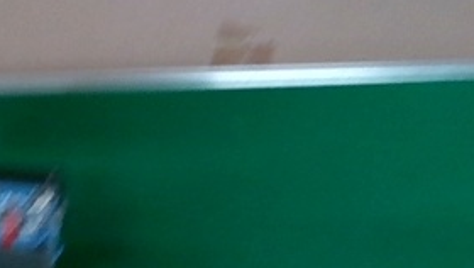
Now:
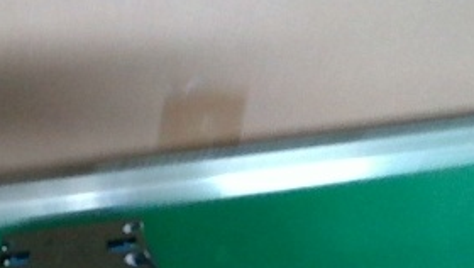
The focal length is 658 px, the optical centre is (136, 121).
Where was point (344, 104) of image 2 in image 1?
[352, 53]
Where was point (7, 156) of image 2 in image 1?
[101, 70]
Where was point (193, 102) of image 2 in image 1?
[240, 42]
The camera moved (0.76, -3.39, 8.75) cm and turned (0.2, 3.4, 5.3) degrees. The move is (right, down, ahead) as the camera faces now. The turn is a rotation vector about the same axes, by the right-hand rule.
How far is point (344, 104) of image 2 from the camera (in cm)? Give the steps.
Same point in image 1: (352, 53)
Lens distortion: small
With the camera's turn undone = (352, 53) rotated by (-0.2, -3.4, -5.3) degrees = (303, 39)
Parallax in y = 39 - 104 = -65 px
Pixels from centre = 39 - 121 = -82 px
Depth = (focal length * move down - pixels from centre * move ahead) / parallax = (658 * (-3.39) - (-82) * 8.75) / (-65) = (-2230.62 - (-717.5)) / (-65) = -1513.12 / (-65) = 23.3 cm
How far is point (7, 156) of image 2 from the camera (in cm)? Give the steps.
Same point in image 1: (101, 70)
Lens distortion: small
With the camera's turn undone = (101, 70) rotated by (-0.2, -3.4, -5.3) degrees = (57, 77)
Parallax in y = 77 - 156 = -79 px
Pixels from centre = 77 - 121 = -44 px
Depth = (focal length * move down - pixels from centre * move ahead) / parallax = (658 * (-3.39) - (-44) * 8.75) / (-79) = (-2230.62 - (-385)) / (-79) = -1845.62 / (-79) = 23.4 cm
